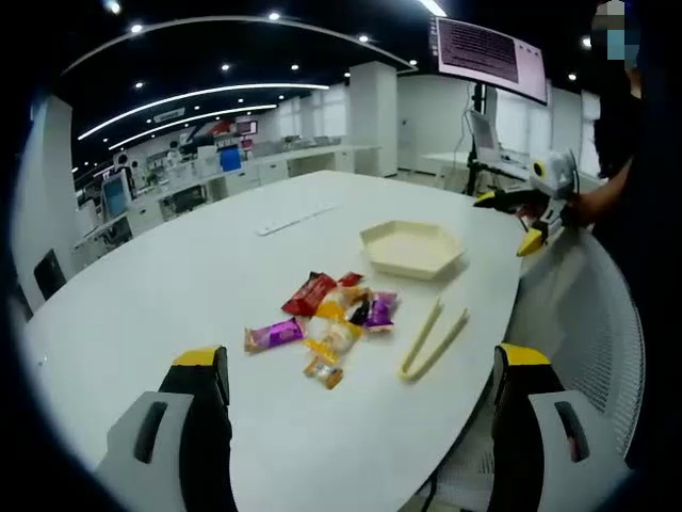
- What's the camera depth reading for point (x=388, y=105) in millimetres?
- 3806 mm
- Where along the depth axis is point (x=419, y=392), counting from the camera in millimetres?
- 208 mm
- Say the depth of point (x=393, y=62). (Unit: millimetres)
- 3374 mm
